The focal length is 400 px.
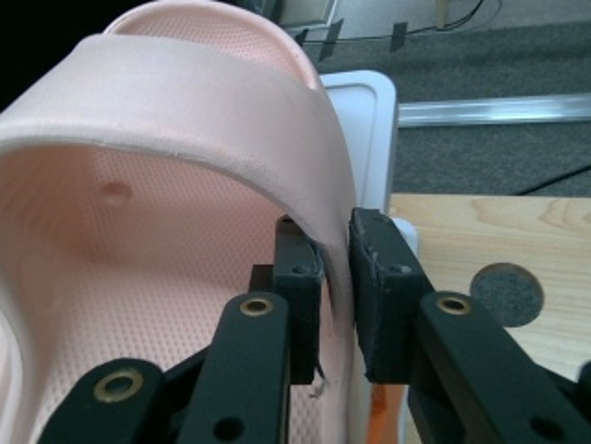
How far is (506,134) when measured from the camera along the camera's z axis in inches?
42.32

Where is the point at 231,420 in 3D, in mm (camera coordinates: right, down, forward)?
(-8, 25, 50)

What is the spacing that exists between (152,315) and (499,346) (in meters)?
0.15

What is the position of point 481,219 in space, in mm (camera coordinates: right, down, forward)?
(154, -2, 330)

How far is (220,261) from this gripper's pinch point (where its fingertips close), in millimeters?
82

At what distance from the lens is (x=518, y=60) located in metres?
1.18

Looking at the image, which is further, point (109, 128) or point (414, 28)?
point (414, 28)

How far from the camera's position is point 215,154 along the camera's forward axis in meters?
0.08

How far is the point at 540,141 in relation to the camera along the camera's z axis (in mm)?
1033

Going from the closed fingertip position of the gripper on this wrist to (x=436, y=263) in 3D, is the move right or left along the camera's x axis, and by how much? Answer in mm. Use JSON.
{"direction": "right", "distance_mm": 105}

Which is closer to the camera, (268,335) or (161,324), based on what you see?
(268,335)

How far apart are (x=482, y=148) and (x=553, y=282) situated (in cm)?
88.4

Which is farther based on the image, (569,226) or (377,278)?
(569,226)

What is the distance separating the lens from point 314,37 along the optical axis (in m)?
1.53

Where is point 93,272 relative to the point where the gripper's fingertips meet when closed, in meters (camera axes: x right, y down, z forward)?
(-0.098, 0.016, 0.063)

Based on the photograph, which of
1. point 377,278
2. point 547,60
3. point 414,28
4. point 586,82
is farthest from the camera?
point 414,28

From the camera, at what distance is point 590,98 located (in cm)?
104.0

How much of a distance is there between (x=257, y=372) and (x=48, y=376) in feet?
0.44

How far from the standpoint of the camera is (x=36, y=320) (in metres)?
0.15

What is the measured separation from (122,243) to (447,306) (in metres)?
0.15

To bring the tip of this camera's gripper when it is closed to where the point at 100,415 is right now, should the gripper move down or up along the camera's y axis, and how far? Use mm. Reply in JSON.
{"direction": "down", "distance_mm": 19}

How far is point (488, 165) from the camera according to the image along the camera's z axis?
1.05 m

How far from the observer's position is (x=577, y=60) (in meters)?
1.11

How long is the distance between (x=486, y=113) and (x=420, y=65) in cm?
30.0

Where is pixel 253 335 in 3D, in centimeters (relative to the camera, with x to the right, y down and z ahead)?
(-0.7, 1.8, 6.5)

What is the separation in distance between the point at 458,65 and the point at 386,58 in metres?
0.24

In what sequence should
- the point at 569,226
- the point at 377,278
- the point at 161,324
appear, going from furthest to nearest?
the point at 569,226, the point at 161,324, the point at 377,278
